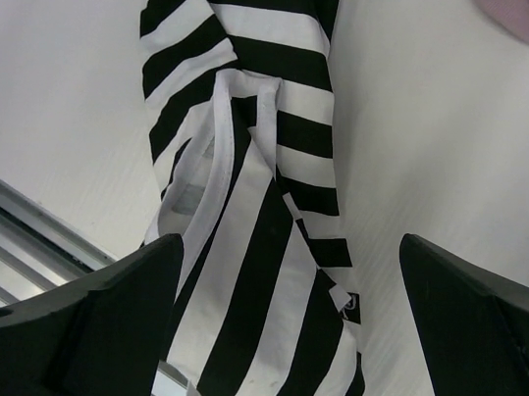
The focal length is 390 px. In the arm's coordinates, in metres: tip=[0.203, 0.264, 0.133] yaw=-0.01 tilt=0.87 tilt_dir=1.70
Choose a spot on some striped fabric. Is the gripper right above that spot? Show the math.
Striped fabric: at (237, 28)
Going straight down, the gripper lands at: (319, 221)
Offset right in the image ≈ -0.052 m
Offset up in the image ≈ 0.128 m
Image right, in the arm's axes = (cos(yaw), sin(yaw)) = (cos(-0.01), sin(-0.01)) = (1.000, -0.010)
Image up, in the arm's axes = (-sin(yaw), cos(yaw)) = (0.010, 1.000)
Move = offset right · image right + offset up · image up = -0.052 · (1.000, -0.010) + 0.128 · (0.010, 1.000) = (-0.051, 0.129) m
New position = tip + move = (0.203, 0.264) + (-0.051, 0.129) = (0.152, 0.393) m
Distance to move = √((-0.051)² + 0.129²) = 0.139 m
Lined up (within 0.02 m)? 0.139 ≥ 0.02, so no
